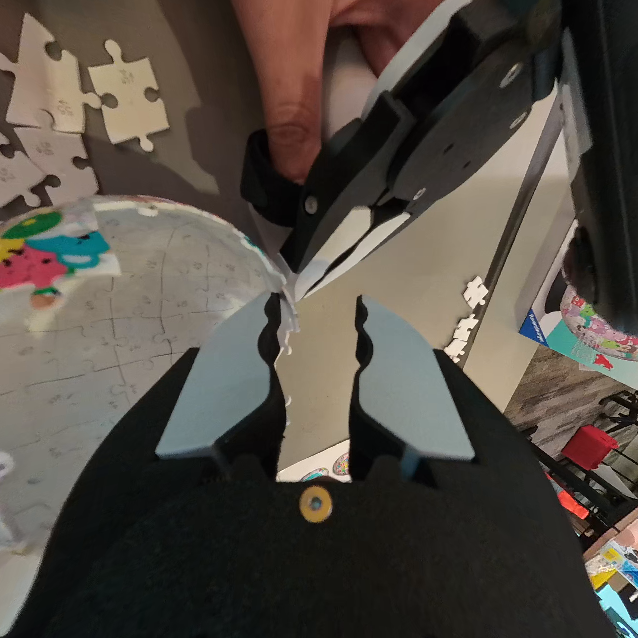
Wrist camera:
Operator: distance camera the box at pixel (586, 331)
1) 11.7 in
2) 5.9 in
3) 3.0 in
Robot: 1)
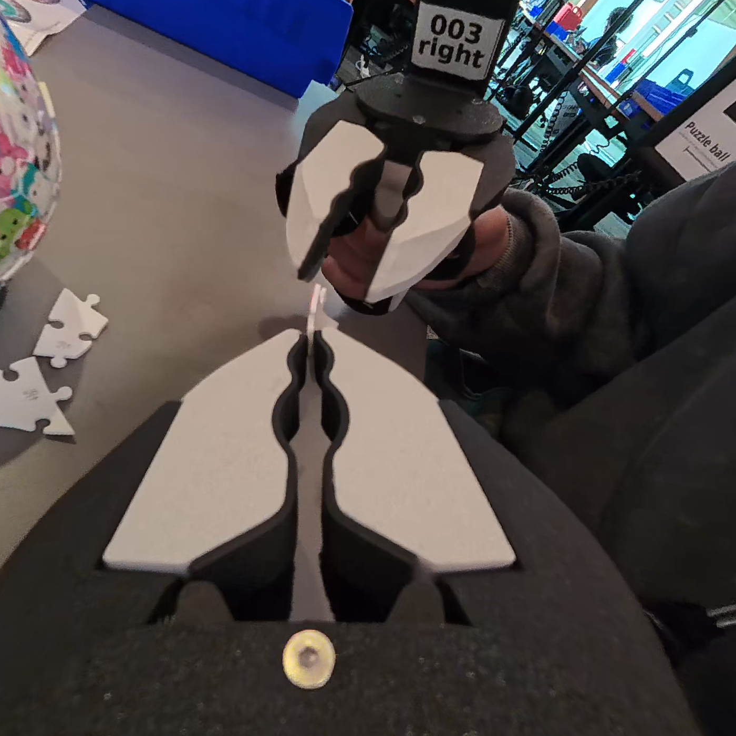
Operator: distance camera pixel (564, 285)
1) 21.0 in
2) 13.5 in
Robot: 2)
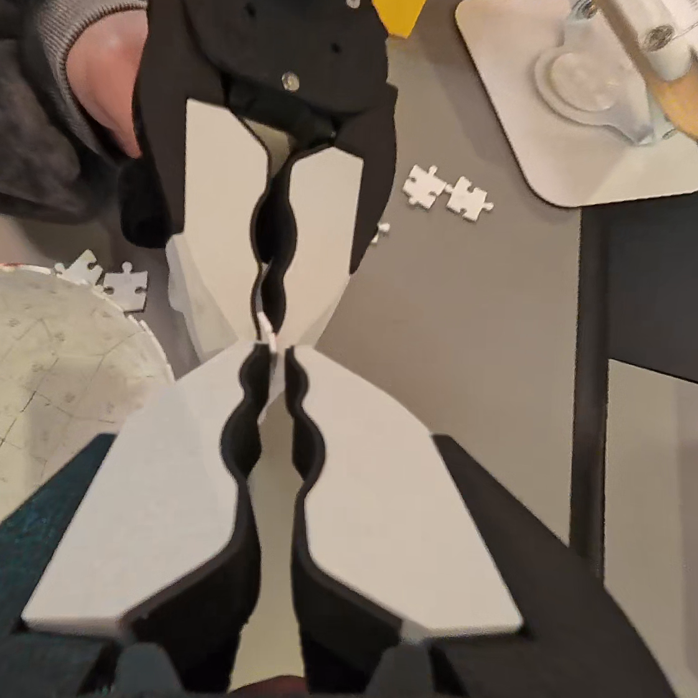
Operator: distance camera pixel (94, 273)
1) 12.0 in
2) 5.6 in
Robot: 1)
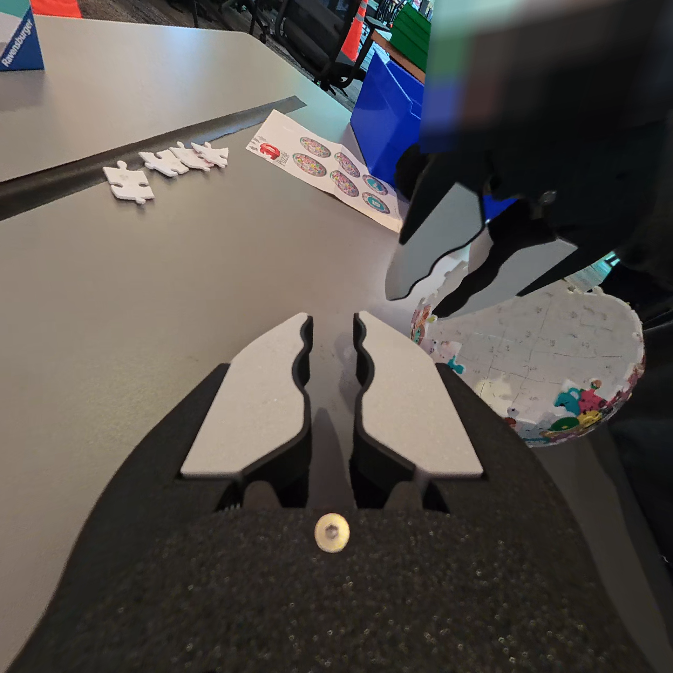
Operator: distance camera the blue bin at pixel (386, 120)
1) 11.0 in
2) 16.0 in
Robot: 2)
